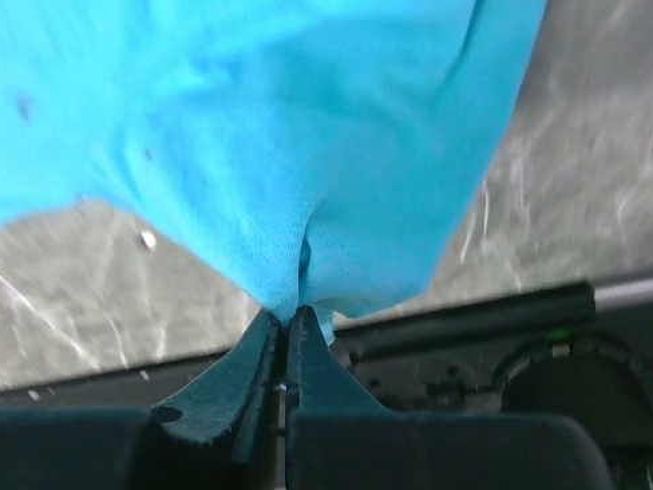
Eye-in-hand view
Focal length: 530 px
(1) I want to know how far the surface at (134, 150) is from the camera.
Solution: 8.3 in
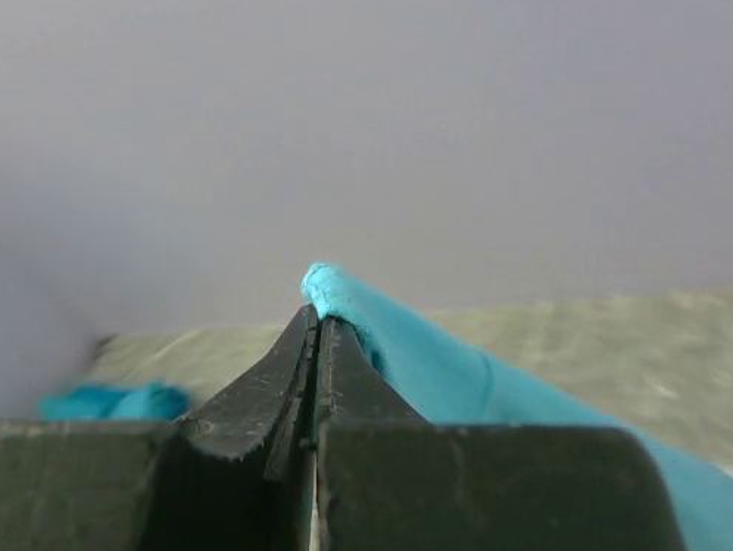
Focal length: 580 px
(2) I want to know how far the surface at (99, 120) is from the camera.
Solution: 26.7 in
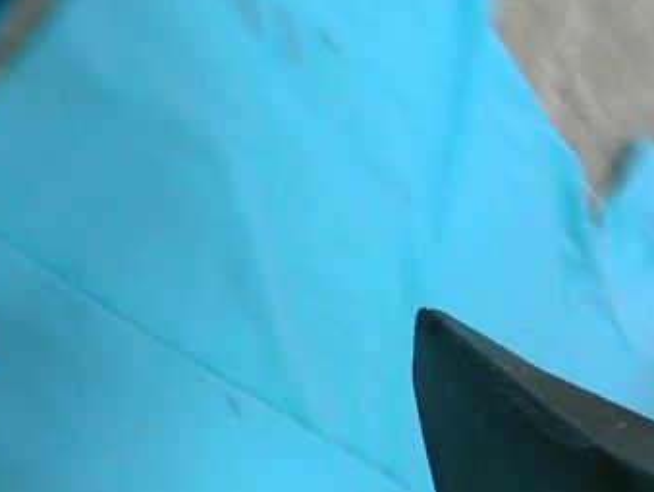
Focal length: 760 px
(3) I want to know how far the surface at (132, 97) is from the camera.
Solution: 10.4 in
